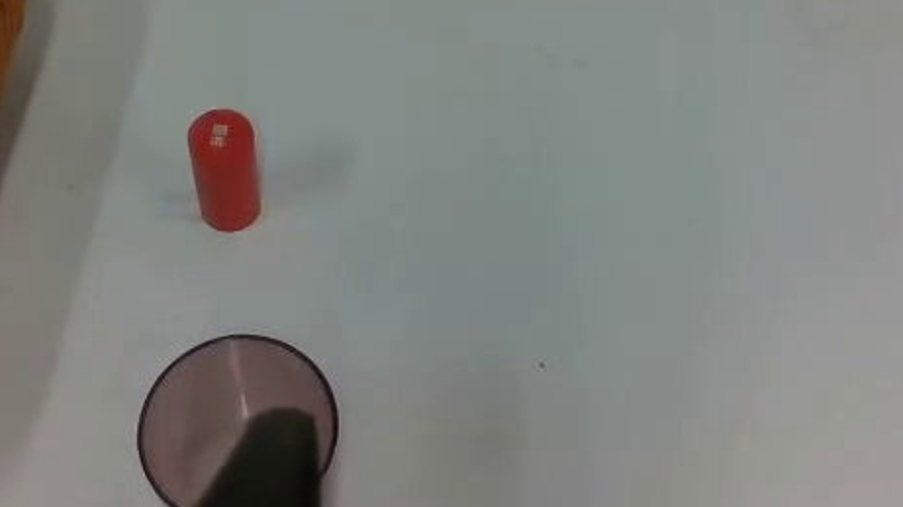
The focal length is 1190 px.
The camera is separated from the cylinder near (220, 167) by 20.6 in.
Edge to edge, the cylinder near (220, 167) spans 1.2 in.
